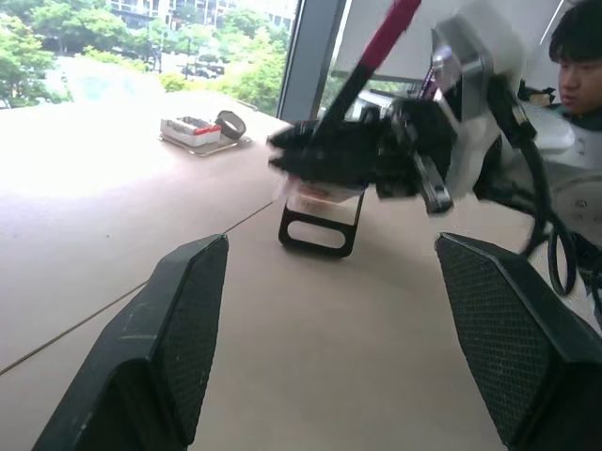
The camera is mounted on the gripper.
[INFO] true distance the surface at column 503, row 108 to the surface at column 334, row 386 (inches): 8
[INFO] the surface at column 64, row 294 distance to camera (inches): 10
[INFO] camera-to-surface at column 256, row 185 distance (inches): 19
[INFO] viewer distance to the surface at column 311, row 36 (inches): 38
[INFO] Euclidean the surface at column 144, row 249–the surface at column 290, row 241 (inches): 5
